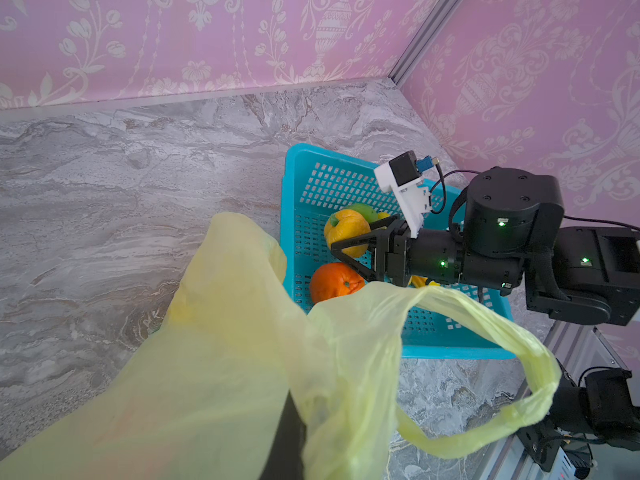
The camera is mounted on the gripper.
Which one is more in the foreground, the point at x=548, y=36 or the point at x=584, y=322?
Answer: the point at x=584, y=322
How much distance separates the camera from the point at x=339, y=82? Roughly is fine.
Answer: approx. 67 cm
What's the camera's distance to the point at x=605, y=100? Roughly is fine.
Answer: approx. 55 cm
